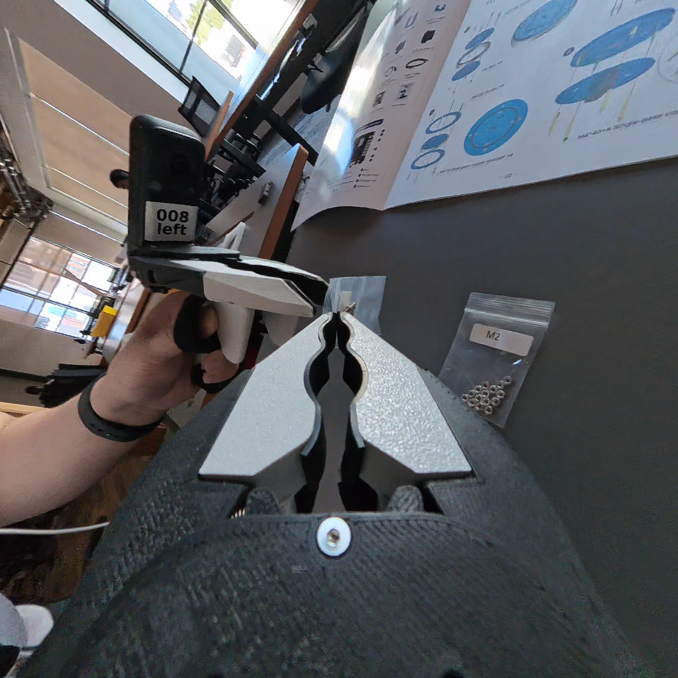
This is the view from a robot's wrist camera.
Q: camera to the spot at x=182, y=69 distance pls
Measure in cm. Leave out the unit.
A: 370
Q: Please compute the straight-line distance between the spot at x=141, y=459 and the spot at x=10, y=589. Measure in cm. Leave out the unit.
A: 293
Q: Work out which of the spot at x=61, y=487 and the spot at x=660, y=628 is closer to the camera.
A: spot at x=660, y=628
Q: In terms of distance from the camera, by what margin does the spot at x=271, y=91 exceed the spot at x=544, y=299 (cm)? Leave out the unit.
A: 127
